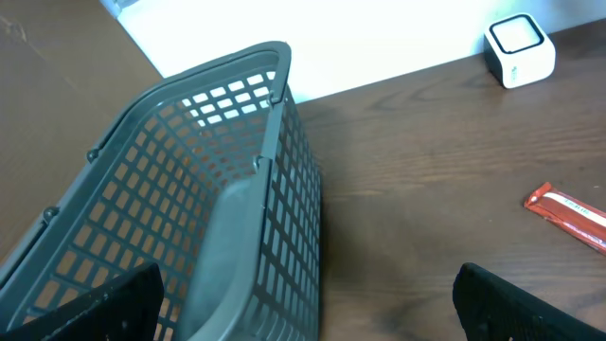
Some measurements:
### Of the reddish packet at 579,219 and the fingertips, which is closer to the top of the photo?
the reddish packet at 579,219

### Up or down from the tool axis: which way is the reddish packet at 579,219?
down

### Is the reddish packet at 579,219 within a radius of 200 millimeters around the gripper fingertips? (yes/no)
no

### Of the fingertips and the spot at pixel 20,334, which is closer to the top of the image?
the fingertips

